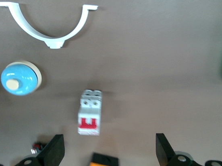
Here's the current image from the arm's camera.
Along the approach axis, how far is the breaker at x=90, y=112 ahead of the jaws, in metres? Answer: 0.11 meters
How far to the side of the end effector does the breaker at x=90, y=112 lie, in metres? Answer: 0.04 meters left
